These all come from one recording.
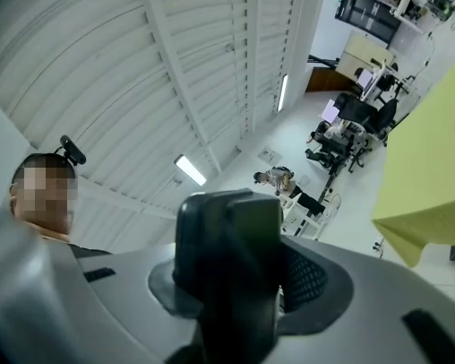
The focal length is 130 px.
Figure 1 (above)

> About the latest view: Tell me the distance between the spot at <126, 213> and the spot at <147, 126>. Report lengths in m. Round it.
Approximately 1.7 m.
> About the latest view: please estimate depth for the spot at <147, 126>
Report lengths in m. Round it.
Roughly 1.7 m.
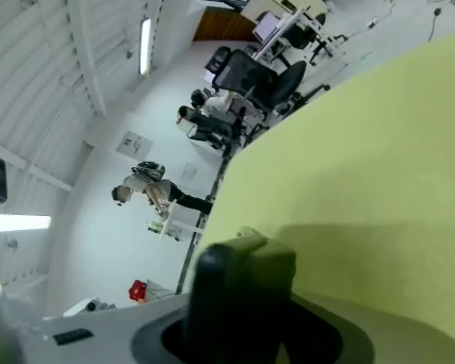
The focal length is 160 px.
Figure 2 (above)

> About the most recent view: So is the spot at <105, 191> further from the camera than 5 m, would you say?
No.
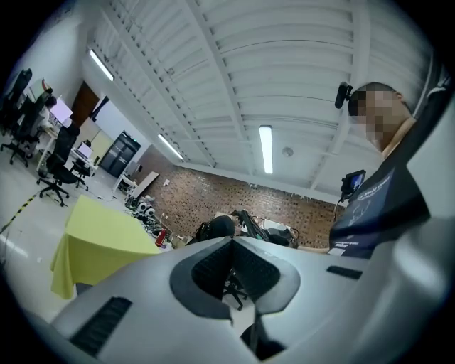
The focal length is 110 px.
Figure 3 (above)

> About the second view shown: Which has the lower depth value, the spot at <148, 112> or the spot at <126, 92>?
The spot at <126, 92> is nearer the lens.
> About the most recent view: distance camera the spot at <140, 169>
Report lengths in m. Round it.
Estimated at 6.0 m.
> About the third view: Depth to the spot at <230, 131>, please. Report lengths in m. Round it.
Roughly 2.3 m.
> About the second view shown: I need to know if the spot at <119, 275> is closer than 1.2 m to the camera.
No.
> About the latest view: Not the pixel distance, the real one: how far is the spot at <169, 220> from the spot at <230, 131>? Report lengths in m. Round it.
The distance is about 3.5 m.
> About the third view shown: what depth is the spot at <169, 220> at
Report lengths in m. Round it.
3.4 m from the camera.
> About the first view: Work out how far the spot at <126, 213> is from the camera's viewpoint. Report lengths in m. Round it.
I'd estimate 2.4 m.
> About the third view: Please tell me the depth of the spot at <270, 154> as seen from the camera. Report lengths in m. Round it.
Around 1.8 m.
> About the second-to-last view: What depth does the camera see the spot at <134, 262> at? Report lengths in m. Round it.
Roughly 2.8 m from the viewpoint.
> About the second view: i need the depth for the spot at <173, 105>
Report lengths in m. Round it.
The camera is 3.7 m from the spot at <173, 105>.
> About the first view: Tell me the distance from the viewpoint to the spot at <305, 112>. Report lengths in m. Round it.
4.1 m, roughly.
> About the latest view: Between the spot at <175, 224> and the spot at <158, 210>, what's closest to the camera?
The spot at <175, 224> is in front.
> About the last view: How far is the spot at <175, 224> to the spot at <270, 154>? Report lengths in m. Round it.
Around 3.5 m.
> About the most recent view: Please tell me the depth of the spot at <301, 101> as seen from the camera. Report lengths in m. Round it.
It's 1.2 m away.
